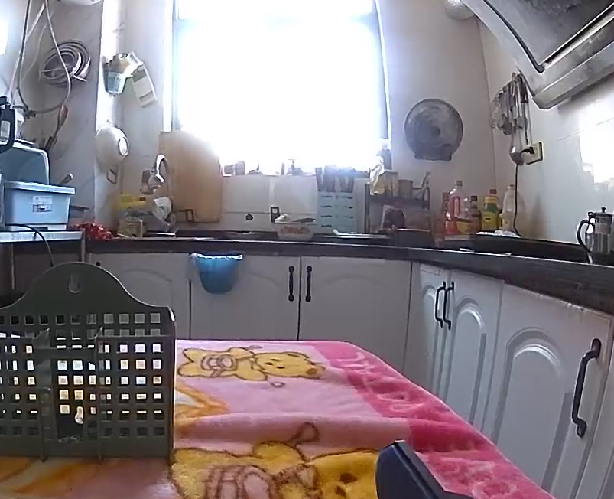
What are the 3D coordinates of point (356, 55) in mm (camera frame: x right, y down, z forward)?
(316, -1048, 2407)

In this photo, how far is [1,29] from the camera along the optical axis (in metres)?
1.571

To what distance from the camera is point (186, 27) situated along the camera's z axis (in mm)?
2425

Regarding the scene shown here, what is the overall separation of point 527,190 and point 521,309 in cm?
129.5

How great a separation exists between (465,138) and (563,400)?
6.127 feet

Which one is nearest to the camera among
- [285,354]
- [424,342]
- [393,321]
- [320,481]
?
[320,481]

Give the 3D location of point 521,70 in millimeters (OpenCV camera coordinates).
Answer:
(868, -704, 1607)

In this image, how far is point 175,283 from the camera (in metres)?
1.725

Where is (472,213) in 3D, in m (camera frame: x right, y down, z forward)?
(0.724, -0.170, 1.944)

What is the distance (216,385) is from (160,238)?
1.276 meters

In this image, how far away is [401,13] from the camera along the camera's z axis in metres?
2.302

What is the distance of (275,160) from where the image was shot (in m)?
2.374

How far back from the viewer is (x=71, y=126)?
196.5 centimetres

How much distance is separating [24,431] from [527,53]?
1822 millimetres

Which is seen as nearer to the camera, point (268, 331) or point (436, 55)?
point (268, 331)

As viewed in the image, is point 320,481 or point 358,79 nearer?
point 320,481

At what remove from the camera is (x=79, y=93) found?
6.443ft

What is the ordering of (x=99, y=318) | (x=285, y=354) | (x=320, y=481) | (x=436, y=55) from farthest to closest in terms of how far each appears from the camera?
(x=436, y=55) → (x=285, y=354) → (x=99, y=318) → (x=320, y=481)

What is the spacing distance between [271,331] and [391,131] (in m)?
1.192

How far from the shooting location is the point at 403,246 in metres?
1.747

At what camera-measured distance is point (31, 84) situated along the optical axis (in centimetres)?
181.7

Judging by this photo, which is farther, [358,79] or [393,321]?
[358,79]

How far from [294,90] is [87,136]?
1.079 metres
